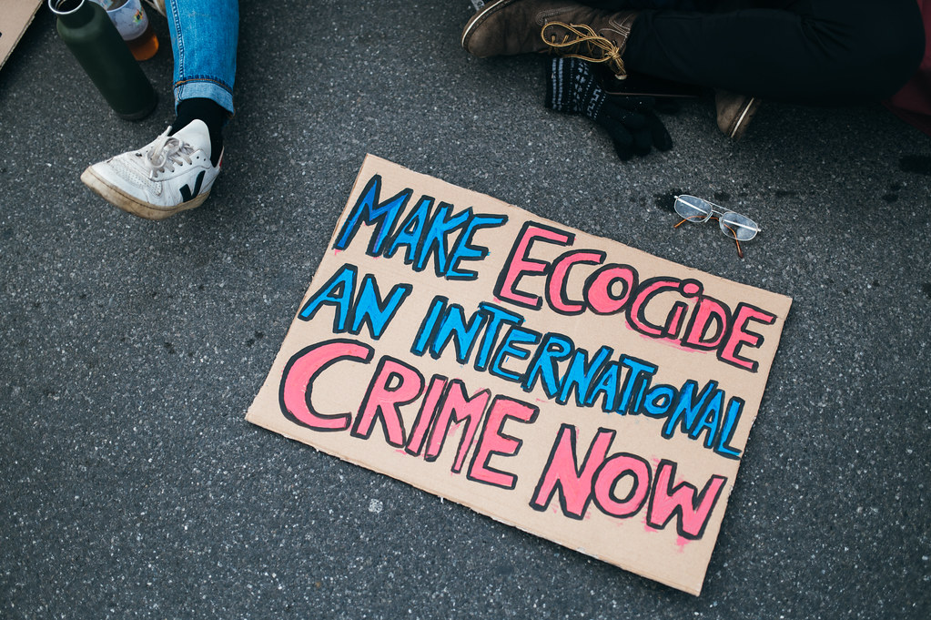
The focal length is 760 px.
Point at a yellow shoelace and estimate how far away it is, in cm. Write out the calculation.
Pixel: (585, 46)
Edges: (542, 27), (626, 71)
Size in the image = sqrt((626 - 542)^2 + (71 - 27)^2) = 95 px
True size ≈ 16.3 cm
Depth = focal length * true size / size in the image = 760 * 16.3 / 95 = 130.4 cm
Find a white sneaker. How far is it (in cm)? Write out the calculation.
Pixel: (159, 174)
Edges: (96, 193), (220, 156)
Size in the image = sqrt((220 - 96)^2 + (193 - 156)^2) = 129 px
True size ≈ 20.5 cm
Depth = focal length * true size / size in the image = 760 * 20.5 / 129 = 120.8 cm
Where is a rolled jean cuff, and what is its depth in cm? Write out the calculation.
Pixel: (204, 91)
Edges: (174, 86), (232, 96)
Size in the image = sqrt((232 - 174)^2 + (96 - 86)^2) = 59 px
True size ≈ 9.6 cm
Depth = focal length * true size / size in the image = 760 * 9.6 / 59 = 123.7 cm
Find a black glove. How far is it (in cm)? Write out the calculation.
Pixel: (606, 108)
Edges: (550, 72), (669, 149)
Size in the image = sqrt((669 - 550)^2 + (149 - 72)^2) = 142 px
True size ≈ 24.5 cm
Depth = focal length * true size / size in the image = 760 * 24.5 / 142 = 131.1 cm
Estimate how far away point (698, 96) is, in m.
1.352
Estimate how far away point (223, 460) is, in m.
1.237
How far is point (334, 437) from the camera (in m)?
1.225
